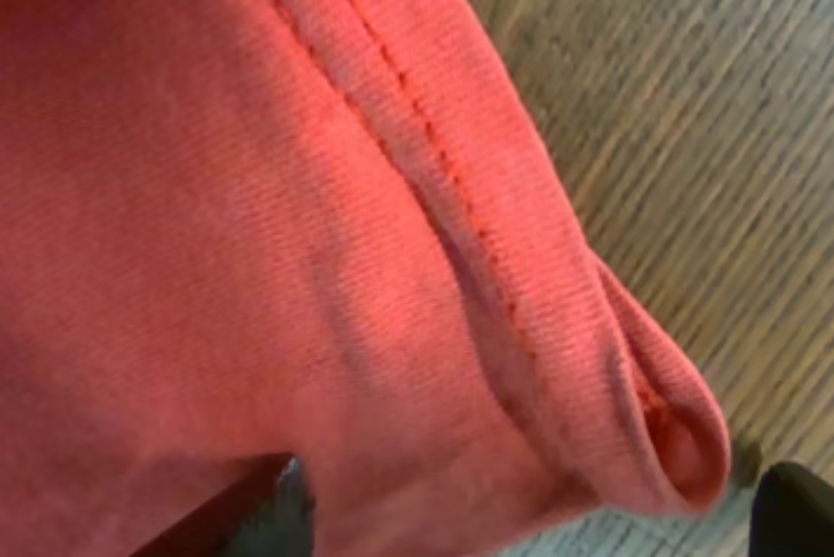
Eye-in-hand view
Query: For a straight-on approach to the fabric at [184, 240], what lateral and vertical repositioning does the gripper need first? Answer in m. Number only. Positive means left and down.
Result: [+0.037, -0.035]
